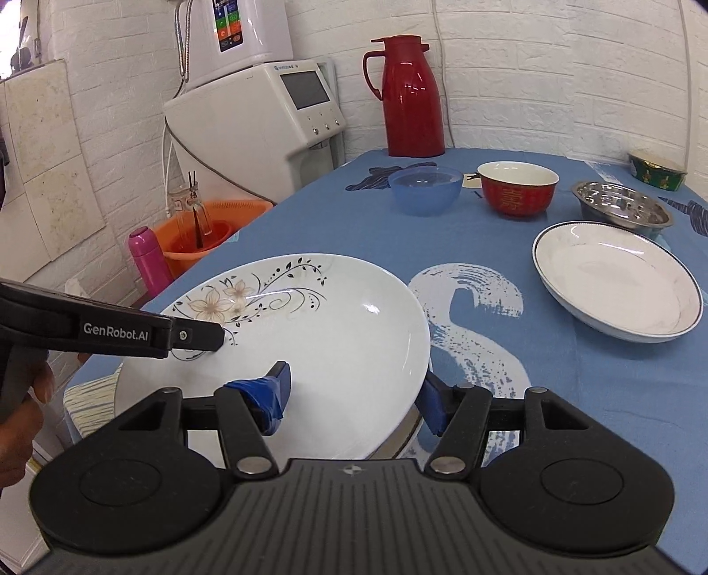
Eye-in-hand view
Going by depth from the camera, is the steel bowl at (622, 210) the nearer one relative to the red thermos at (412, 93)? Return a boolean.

True

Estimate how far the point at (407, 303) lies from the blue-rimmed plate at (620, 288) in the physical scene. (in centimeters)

About 23.3 cm.

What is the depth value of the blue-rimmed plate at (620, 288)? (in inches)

About 9.2 in.

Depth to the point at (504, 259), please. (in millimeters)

About 307 mm.

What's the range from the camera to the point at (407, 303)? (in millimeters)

About 158 mm.

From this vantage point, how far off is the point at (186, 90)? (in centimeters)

About 69.8 cm.

